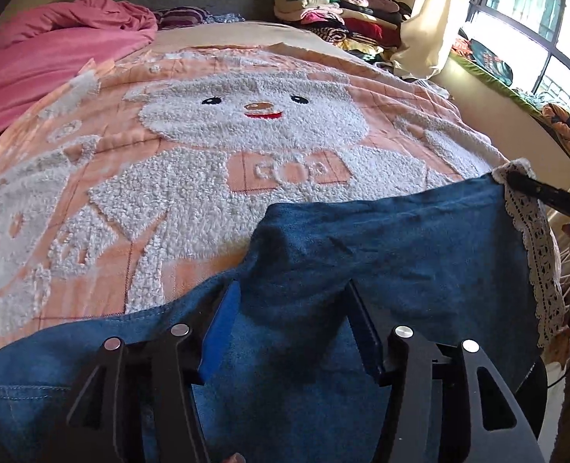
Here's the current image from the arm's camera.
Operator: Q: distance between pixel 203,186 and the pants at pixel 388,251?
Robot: Roughly 13.3 cm
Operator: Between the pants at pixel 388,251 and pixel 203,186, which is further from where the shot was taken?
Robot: Pixel 203,186
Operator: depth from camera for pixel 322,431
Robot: Roughly 8.1 cm
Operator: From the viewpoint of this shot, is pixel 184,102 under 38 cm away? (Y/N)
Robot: Y
